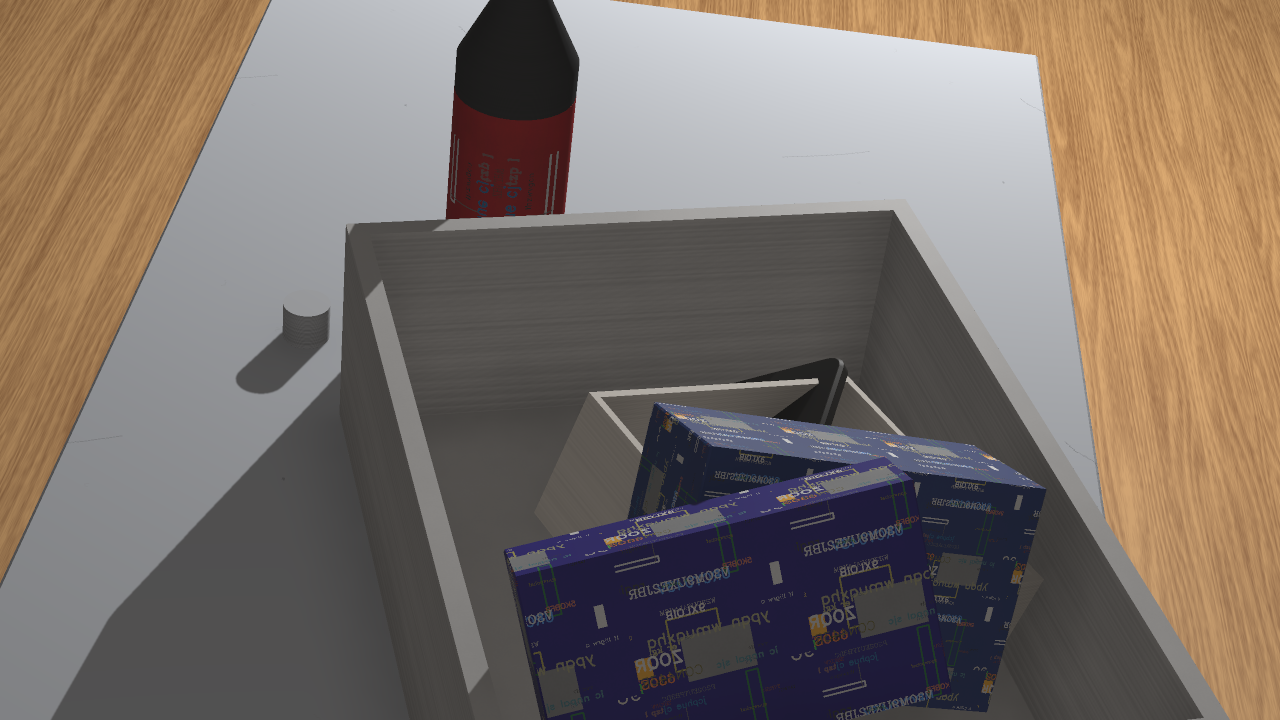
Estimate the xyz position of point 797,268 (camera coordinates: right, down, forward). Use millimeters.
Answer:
(84, -49, 1206)

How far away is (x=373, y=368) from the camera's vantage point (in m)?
1.069

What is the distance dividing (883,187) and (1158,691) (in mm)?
571

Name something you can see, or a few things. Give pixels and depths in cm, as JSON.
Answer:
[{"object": "box", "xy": [738, 606], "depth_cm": 88.0}]

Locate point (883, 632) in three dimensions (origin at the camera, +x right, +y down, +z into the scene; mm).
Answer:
(96, 108, 892)

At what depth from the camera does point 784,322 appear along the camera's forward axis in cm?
122.6

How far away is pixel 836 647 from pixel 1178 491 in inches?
57.76

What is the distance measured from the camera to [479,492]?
3.793ft

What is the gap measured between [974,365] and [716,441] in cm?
21.9

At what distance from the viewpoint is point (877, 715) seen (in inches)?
41.52

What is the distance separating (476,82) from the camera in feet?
4.002

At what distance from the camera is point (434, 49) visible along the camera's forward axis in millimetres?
1538

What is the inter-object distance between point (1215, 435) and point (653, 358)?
1.295 meters

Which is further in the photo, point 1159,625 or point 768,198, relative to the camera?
point 768,198

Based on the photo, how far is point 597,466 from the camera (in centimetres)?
101.3

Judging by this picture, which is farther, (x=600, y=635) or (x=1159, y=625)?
(x=1159, y=625)

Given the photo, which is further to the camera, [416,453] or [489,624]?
[489,624]

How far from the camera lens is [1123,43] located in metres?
3.085
